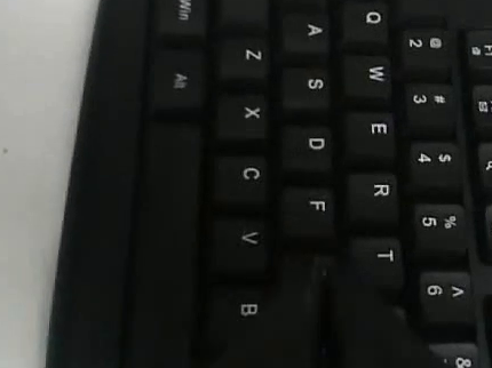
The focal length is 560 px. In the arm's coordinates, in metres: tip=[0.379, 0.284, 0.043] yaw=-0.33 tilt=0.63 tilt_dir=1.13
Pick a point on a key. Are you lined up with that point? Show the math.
Key: pixel (177, 73)
Going straight down, the gripper lands at: (311, 326)
Error right in the image ~ -0.041 m
Error up in the image ~ 0.074 m
Image right, in the arm's axes = (cos(yaw), sin(yaw)) = (cos(-0.33), sin(-0.33)) = (0.946, -0.324)
Image up, in the arm's axes = (-sin(yaw), cos(yaw)) = (0.324, 0.946)
Move = error right * image right + error up * image up = -0.041 * (0.946, -0.324) + 0.074 * (0.324, 0.946) = (-0.015, 0.083) m
Target = tip + move = (0.379, 0.284) + (-0.015, 0.083) = (0.364, 0.367) m
Distance to move = sqrt((-0.015)**2 + 0.083**2) = 0.084 m
Lined up (within 0.02 m)? 0.084 >= 0.02, so no
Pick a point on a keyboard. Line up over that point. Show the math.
Keyboard: pixel (310, 87)
Going straight down, the gripper lands at: (311, 326)
Error right in the image ~ -0.002 m
Error up in the image ~ 0.070 m
Image right, in the arm's axes = (cos(yaw), sin(yaw)) = (cos(-0.33), sin(-0.33)) = (0.946, -0.324)
Image up, in the arm's axes = (-sin(yaw), cos(yaw)) = (0.324, 0.946)
Move = error right * image right + error up * image up = -0.002 * (0.946, -0.324) + 0.070 * (0.324, 0.946) = (0.021, 0.067) m
Target = tip + move = (0.379, 0.284) + (0.021, 0.067) = (0.400, 0.351) m
Distance to move = sqrt(0.021**2 + 0.067**2) = 0.070 m
Lined up to begin with (within 0.02 m)? 0.070 >= 0.02, so no
